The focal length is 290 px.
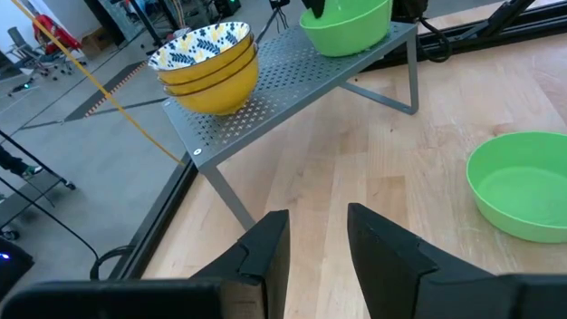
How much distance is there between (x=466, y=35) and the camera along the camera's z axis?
0.488 meters

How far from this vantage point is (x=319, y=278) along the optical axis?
31.4 cm

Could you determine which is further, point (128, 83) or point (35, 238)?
point (128, 83)

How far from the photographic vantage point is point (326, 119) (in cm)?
50.9

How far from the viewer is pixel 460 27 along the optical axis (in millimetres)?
524

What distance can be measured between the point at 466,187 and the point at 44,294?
376 mm

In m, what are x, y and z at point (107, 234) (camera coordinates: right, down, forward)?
(-1.052, 0.446, 1.747)

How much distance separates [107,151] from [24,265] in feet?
3.455

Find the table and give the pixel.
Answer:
(318, 255)

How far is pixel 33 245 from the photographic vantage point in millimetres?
1947

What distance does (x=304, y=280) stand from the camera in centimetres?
31.7

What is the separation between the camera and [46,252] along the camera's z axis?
184.3 cm

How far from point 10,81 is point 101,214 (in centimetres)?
397.0

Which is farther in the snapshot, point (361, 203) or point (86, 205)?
point (86, 205)

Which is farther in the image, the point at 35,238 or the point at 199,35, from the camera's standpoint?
the point at 35,238

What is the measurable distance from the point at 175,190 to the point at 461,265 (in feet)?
1.589

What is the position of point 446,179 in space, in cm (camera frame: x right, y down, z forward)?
(19.3, 2.4, 34.3)

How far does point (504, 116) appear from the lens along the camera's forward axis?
378 millimetres
